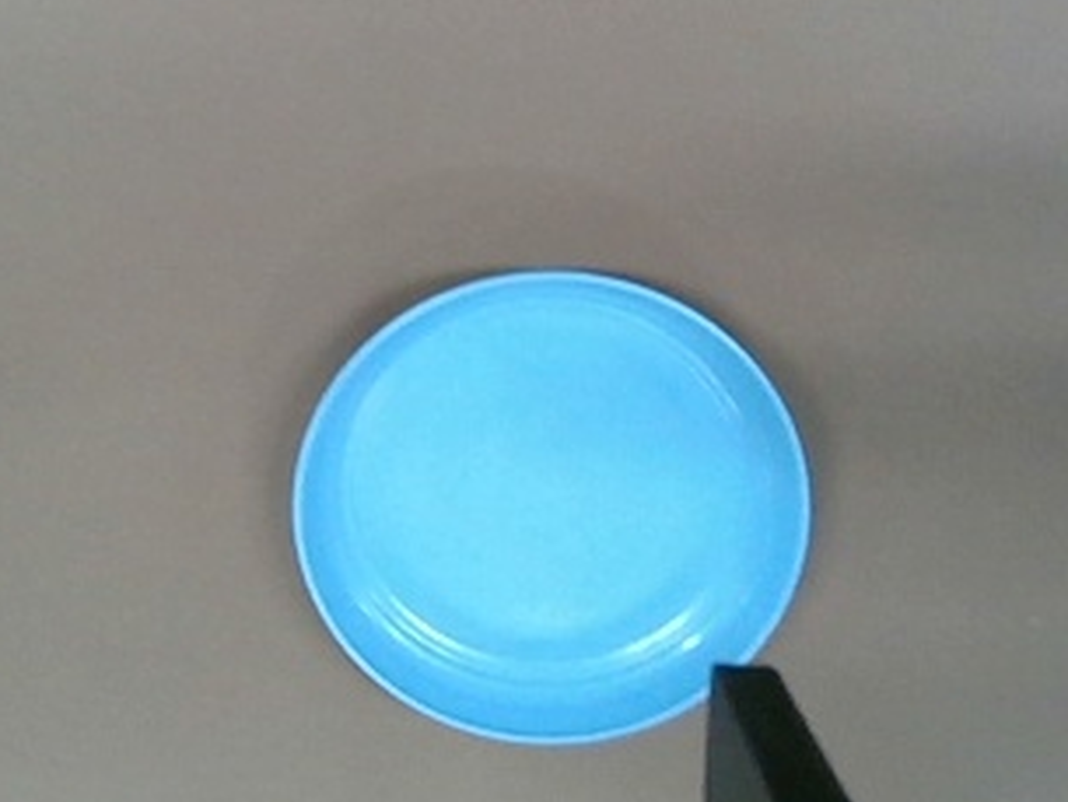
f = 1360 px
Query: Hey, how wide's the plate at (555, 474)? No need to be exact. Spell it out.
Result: Twenty centimetres
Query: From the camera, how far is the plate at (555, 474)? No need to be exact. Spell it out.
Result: Fifty-three centimetres
